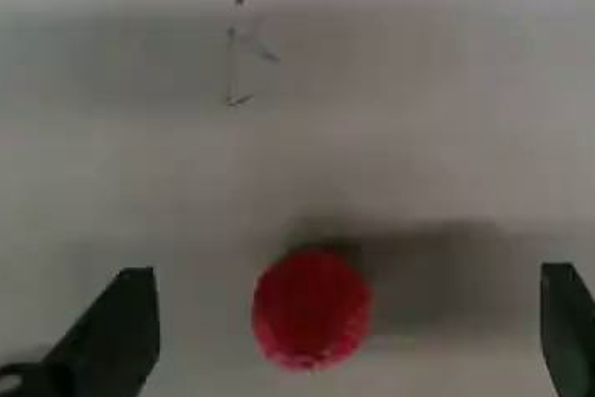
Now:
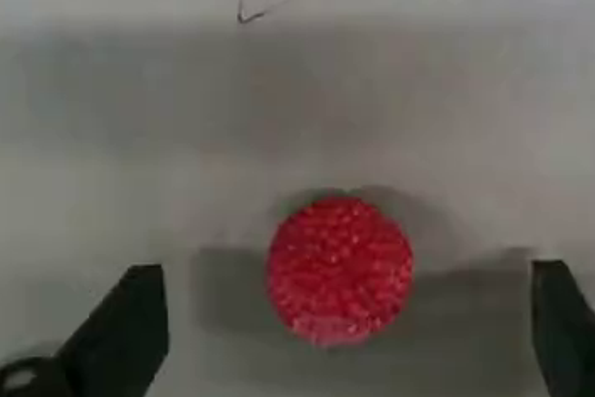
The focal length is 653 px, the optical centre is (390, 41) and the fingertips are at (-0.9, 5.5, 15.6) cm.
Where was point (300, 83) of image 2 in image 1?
[279, 153]
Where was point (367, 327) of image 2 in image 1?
[333, 358]
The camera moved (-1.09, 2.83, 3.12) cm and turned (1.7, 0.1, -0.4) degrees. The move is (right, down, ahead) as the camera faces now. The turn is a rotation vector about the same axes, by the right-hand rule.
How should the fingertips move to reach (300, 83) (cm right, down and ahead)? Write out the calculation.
Match in image 1: (279, 153)
Lens distortion: small
Without the rotation = (279, 153) rotated by (-1.7, -0.1, 0.4) degrees = (276, 172)
Disparity in y = 172 − 83 = 89 px
Pixels from centre = 172 − 41 = 131 px
Depth = (focal length × move down − pixels from centre × move ahead) ÷ disparity = (653 × 2.83 − 131 × 3.12) ÷ 89 = (1847.99 − 408.72) ÷ 89 = 1439.27 ÷ 89 = 16.2 cm
Right of the camera = (x − centre x) × depth ÷ focal length = (300 − 390) × 16.2 ÷ 653 = -2.2 cm
Down from the camera = (y − centre y) × depth ÷ focal length = (83 − 41) × 16.2 ÷ 653 = 1.0 cm
From the fingertips = (right, down, depth) − fingertips = (-2.2, 1.0, 16.2) − (-0.9, 5.5, 15.6) = (-1.3, -4.5, 0.6) cm
Would the fingertips close on that exact spot? no
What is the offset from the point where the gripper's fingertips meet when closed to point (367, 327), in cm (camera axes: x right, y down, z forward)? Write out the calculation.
Match in image 1: (333, 358)
Lens distortion: small
Without the rotation = (333, 358) rotated by (-1.7, -0.1, 0.4) degrees = (329, 382)
Disparity in y = 382 − 327 = 55 px
Pixels from centre = 382 − 41 = 341 px
Depth = (focal length × move down − pixels from centre × move ahead) ÷ disparity = (653 × 2.83 − 341 × 3.12) ÷ 55 = (1847.99 − 1063.92) ÷ 55 = 784.07 ÷ 55 = 14.3 cm
Right of the camera = (x − centre x) × depth ÷ focal length = (367 − 390) × 14.3 ÷ 653 = -0.5 cm
Down from the camera = (y − centre y) × depth ÷ focal length = (327 − 41) × 14.3 ÷ 653 = 6.3 cm
From the fingertips = (right, down, depth) − fingertips = (-0.5, 6.3, 14.3) − (-0.9, 5.5, 15.6) = (0.4, 0.8, -1.3) cm
Would the fingertips close on that exact spot? yes
